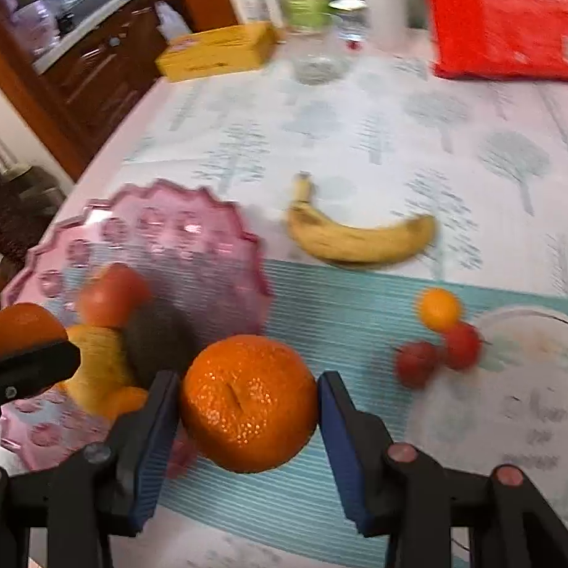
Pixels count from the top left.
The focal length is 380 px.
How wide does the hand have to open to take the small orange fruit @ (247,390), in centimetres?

approx. 4.1 centimetres

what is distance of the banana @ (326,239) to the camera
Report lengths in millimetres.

approx. 301 millimetres

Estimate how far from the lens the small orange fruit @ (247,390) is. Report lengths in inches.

approx. 4.2 inches

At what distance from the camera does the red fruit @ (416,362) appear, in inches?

approx. 9.1 inches

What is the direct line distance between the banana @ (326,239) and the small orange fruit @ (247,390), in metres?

approx. 0.215 metres

